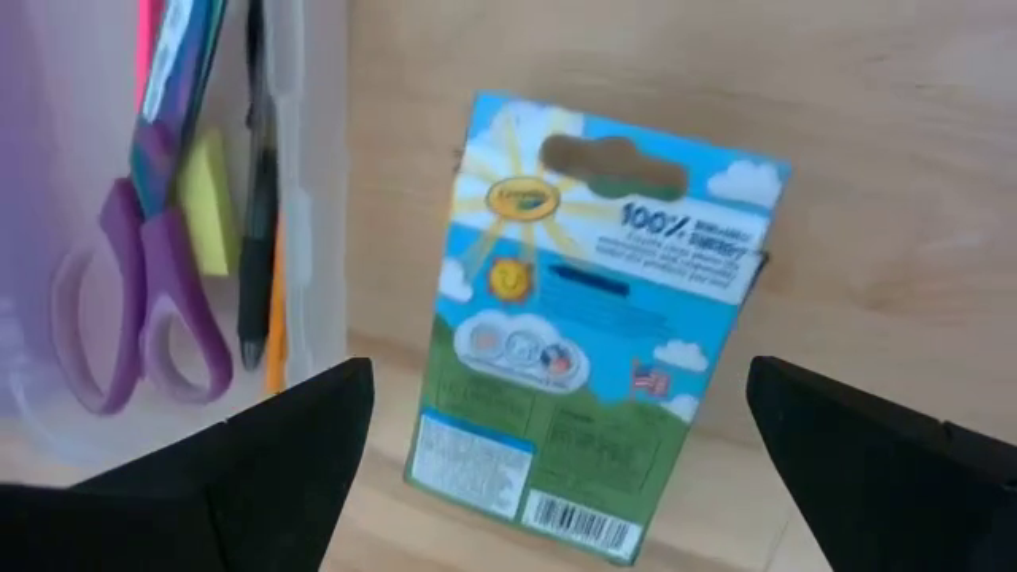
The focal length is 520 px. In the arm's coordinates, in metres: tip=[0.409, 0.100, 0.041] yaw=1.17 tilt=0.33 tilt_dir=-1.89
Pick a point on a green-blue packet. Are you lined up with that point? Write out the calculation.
Green-blue packet: at (596, 343)
Spot straight below the gripper: (576, 342)
Gap right in the image: about 0.005 m
Gap up in the image: about 0.000 m
Image right, in the arm's axes = (cos(yaw), sin(yaw)) = (cos(1.17), sin(1.17)) = (0.390, 0.921)
Image up, in the arm's axes = (-sin(yaw), cos(yaw)) = (-0.921, 0.390)
Move = gap right * image right + gap up * image up = 0.005 * (0.390, 0.921) + 0.000 * (-0.921, 0.390) = (0.002, 0.005) m
Goal = tip + move = (0.409, 0.100) + (0.002, 0.005) = (0.411, 0.105) m
Distance to move = sqrt(0.002^2 + 0.005^2) = 0.005 m
Lined up (within 0.02 m)? 0.005 < 0.02, so yes
